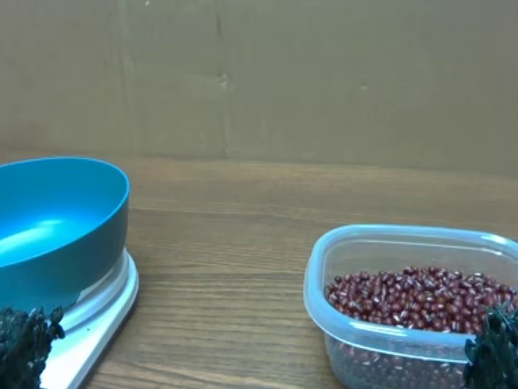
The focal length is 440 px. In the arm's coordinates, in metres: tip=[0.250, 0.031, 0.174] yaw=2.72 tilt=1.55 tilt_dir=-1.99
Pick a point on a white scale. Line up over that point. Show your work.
White scale: at (93, 320)
Going straight down, the gripper lands: below the picture
Gap right in the picture ≈ -0.130 m
Gap up in the picture ≈ 0.171 m
Picture right, in the arm's axes = (cos(yaw), sin(yaw)) = (cos(2.72), sin(2.72)) = (-0.912, 0.409)
Picture up, in the arm's axes = (-sin(yaw), cos(yaw)) = (-0.409, -0.912)
Move = gap right · picture right + gap up · picture up = -0.130 · (-0.912, 0.409) + 0.171 · (-0.409, -0.912) = (0.049, -0.209) m
Target = tip + move = (0.250, 0.031) + (0.049, -0.209) = (0.299, -0.178) m
Distance to move = √(0.049² + (-0.209)²) = 0.215 m
Lined up to begin with (within 0.02 m)? 0.215 ≥ 0.02, so no
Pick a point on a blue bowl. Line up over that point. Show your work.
Blue bowl: at (7, 238)
Going straight down, the gripper lands: below the picture
Gap right in the picture ≈ -0.231 m
Gap up in the picture ≈ 0.249 m
Picture right, in the arm's axes = (cos(yaw), sin(yaw)) = (cos(2.72), sin(2.72)) = (-0.912, 0.409)
Picture up, in the arm's axes = (-sin(yaw), cos(yaw)) = (-0.409, -0.912)
Move = gap right · picture right + gap up · picture up = -0.231 · (-0.912, 0.409) + 0.249 · (-0.409, -0.912) = (0.109, -0.322) m
Target = tip + move = (0.250, 0.031) + (0.109, -0.322) = (0.359, -0.291) m
Distance to move = √(0.109² + (-0.322)²) = 0.340 m
Lined up to begin with (within 0.02 m)? 0.340 ≥ 0.02, so no
